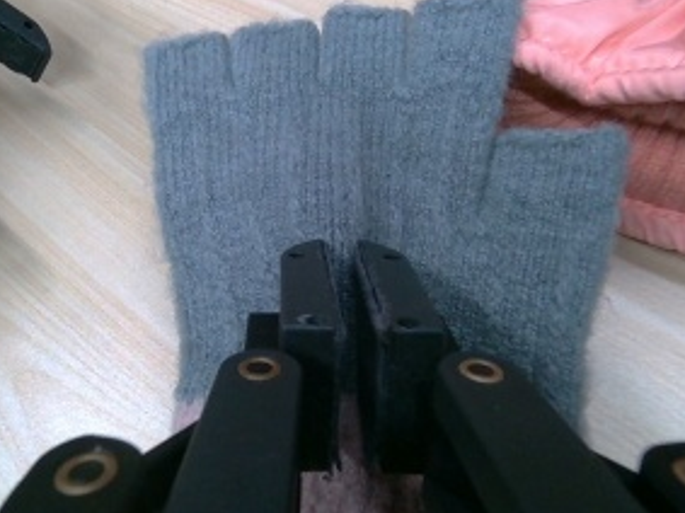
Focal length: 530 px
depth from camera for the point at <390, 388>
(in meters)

0.075 meters

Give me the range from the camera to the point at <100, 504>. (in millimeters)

48 millimeters

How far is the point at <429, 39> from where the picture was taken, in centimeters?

11.4 centimeters

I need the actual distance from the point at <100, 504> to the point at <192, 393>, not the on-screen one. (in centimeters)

8.7 centimeters

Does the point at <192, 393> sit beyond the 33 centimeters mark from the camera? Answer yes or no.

No

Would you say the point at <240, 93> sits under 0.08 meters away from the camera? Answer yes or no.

No

